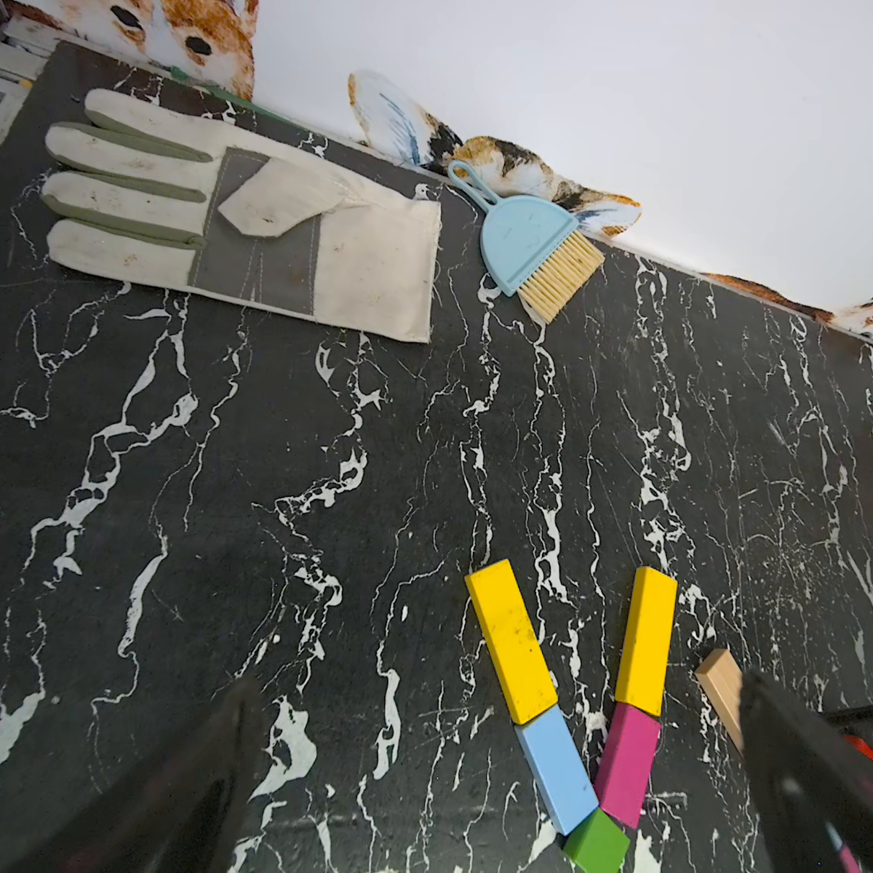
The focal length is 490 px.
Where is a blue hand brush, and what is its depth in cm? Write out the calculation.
Pixel: (542, 259)
Opposite edges: (449, 176), (578, 289)
Size in pixels = sqrt((578 - 449)^2 + (289 - 176)^2) = 171 px
Real size ≈ 14.9 cm
Depth = focal length * real size / size in pixels = 490 * 14.9 / 171 = 42.7 cm
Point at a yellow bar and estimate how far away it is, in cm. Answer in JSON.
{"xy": [527, 686], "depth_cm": 30.5}
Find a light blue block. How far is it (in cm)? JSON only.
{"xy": [551, 753], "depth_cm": 29.7}
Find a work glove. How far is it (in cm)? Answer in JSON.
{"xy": [197, 207], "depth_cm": 33.3}
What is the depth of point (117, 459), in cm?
27.6
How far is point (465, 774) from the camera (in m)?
0.290
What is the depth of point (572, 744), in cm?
30.2
